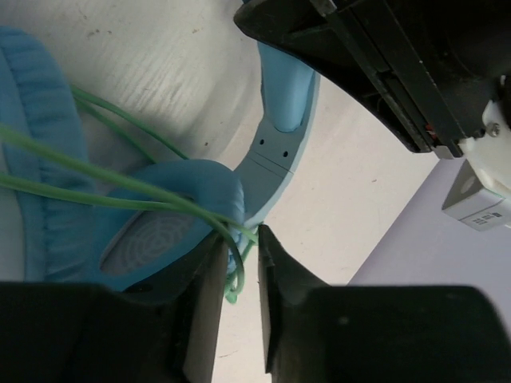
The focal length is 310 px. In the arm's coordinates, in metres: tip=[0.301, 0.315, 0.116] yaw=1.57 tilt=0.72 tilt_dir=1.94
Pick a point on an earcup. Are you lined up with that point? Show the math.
Earcup: pixel (37, 108)
Spot straight below the gripper: (208, 200)
Gap right in the image ≈ -0.058 m
Gap up in the image ≈ 0.066 m
Image right, in the arm's axes = (cos(yaw), sin(yaw)) = (cos(1.57), sin(1.57)) = (0.001, 1.000)
Image up, in the arm's axes = (-sin(yaw), cos(yaw)) = (-1.000, 0.001)
Move = gap right × image right + gap up × image up = -0.058 × (0.001, 1.000) + 0.066 × (-1.000, 0.001) = (-0.066, -0.058) m
New position = tip + move = (0.301, 0.315) + (-0.066, -0.058) = (0.235, 0.257) m
Length of the move = √((-0.066)² + (-0.058)²) = 0.088 m
Lined up (within 0.02 m)? 0.088 ≥ 0.02, so no
